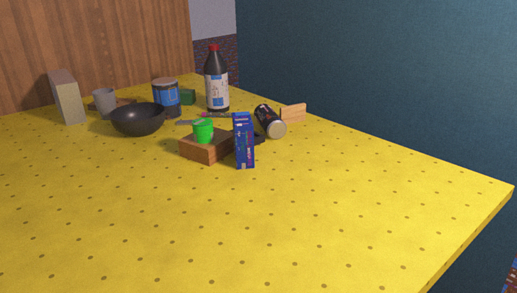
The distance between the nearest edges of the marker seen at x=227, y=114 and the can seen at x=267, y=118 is 0.038 m.
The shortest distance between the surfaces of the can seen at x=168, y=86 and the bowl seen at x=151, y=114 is 0.006 m.
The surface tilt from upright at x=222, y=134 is 90 deg.
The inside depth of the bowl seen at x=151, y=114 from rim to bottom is 0.054 m.
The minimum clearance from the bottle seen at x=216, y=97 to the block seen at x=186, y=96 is 0.060 m.
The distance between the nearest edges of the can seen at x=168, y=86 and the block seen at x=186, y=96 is 0.055 m.
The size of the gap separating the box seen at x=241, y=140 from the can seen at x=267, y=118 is 0.067 m.
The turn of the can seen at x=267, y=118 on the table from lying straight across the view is 74 deg.
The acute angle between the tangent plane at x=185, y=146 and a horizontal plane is 90 deg.
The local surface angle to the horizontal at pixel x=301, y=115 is 90 deg.
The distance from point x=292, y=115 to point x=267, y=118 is 0.108 m.
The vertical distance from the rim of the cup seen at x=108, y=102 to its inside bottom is 0.077 m.
